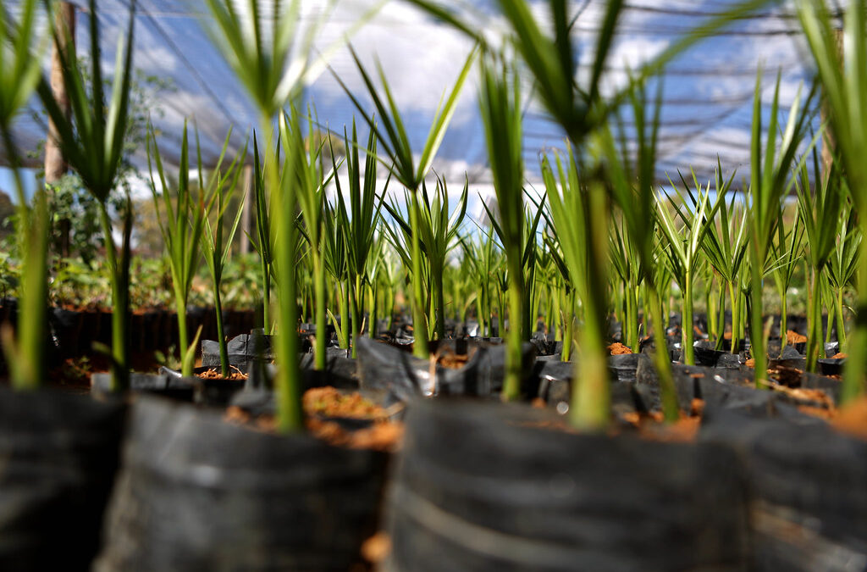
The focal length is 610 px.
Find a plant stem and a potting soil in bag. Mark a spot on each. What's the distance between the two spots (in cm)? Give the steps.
Plant stem: pixel (285, 294), depth ≈ 30.9 cm
Potting soil in bag: pixel (434, 377), depth ≈ 43.1 cm
Offset in the image plane ≈ 9.6 cm
Depth offset = 43.1 - 30.9 = 12.2 cm
Total distance = √(offset in the image plane² + depth offset²) = √(9.6² + 12.2²) = 15.5 cm
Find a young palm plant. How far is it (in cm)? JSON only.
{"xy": [507, 197], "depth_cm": 35.2}
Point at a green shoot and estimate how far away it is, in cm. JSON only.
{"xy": [410, 169], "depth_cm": 44.5}
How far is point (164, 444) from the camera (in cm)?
27.8
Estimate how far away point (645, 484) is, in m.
0.241
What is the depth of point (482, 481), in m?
0.247
